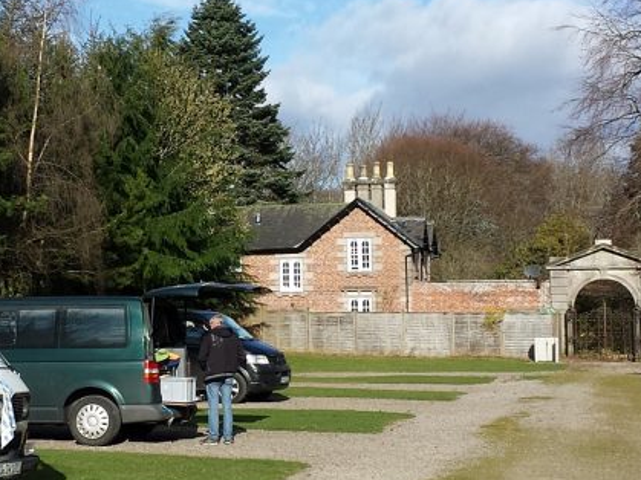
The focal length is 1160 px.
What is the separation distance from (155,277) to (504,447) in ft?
75.5

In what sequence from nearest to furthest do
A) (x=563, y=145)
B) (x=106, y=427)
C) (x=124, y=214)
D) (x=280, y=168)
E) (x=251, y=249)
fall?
(x=106, y=427), (x=124, y=214), (x=563, y=145), (x=251, y=249), (x=280, y=168)

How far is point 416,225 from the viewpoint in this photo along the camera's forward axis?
57879 millimetres

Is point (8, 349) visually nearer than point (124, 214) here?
Yes

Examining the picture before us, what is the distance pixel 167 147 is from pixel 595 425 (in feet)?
76.4

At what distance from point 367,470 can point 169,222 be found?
25.4 m

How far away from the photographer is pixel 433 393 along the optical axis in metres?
27.8

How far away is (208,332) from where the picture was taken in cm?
1637

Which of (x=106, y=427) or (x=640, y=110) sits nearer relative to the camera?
(x=106, y=427)

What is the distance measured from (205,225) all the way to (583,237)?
27782 mm

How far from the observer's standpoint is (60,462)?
14.0m

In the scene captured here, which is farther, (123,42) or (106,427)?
(123,42)

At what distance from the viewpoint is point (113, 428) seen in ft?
52.1

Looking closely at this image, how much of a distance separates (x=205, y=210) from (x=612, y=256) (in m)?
15.6

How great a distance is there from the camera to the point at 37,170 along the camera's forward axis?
33.9m

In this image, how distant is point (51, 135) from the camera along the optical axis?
1339 inches

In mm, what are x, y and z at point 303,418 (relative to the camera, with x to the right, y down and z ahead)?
(-316, 3175, 20653)

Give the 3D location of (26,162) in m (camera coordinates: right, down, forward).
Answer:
(-8.64, -2.28, 33.31)

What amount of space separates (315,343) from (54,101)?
16795 millimetres

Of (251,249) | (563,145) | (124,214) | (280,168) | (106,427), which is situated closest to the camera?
(106,427)

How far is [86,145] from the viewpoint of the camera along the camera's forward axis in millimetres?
35515

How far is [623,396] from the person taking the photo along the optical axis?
27.9 meters

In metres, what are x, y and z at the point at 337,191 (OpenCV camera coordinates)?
(1.07, -3.31, 80.01)
